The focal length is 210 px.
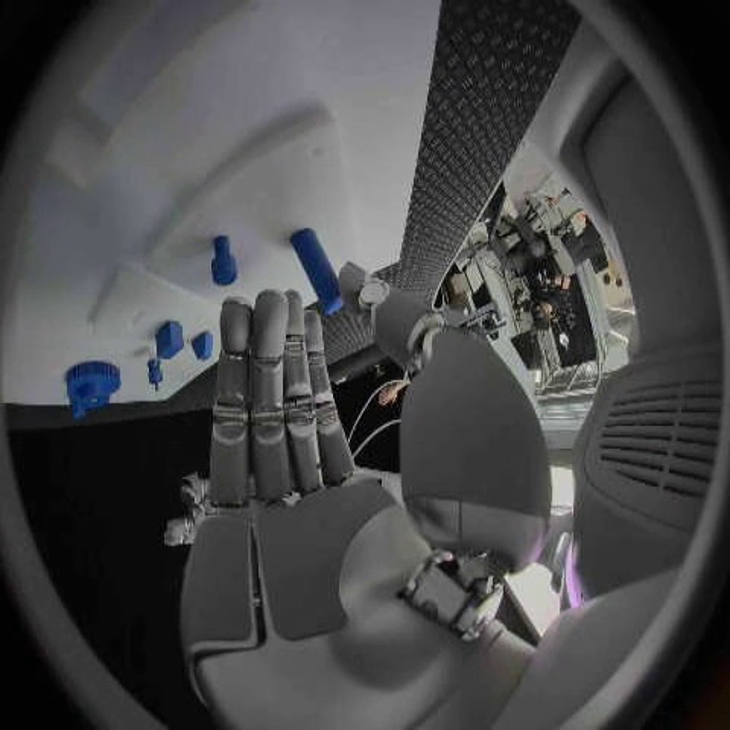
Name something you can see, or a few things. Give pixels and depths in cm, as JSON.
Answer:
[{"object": "blue peg", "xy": [317, 272], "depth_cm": 10.8}]

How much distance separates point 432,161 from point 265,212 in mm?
112

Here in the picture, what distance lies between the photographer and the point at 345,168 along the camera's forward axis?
0.295 ft

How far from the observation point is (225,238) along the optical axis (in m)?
0.085

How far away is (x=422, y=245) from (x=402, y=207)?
0.085 m

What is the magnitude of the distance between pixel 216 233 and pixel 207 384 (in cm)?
28.8

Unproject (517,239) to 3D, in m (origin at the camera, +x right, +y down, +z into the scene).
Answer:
(1.796, -1.137, 1.751)

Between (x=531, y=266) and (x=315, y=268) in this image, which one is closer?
(x=315, y=268)

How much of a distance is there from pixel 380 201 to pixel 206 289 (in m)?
0.130

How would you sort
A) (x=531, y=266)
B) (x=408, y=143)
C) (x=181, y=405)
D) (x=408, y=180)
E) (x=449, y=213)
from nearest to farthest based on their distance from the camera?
(x=408, y=143) → (x=408, y=180) → (x=449, y=213) → (x=181, y=405) → (x=531, y=266)

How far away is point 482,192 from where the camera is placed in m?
0.153

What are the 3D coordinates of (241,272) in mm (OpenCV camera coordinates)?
(-80, -49, 117)

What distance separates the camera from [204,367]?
22.3cm

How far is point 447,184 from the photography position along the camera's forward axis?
5.29 inches

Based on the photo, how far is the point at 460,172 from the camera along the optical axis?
12.4 centimetres

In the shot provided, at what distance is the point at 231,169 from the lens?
0.060m

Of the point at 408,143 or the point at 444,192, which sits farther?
the point at 444,192

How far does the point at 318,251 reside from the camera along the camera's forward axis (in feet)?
0.361
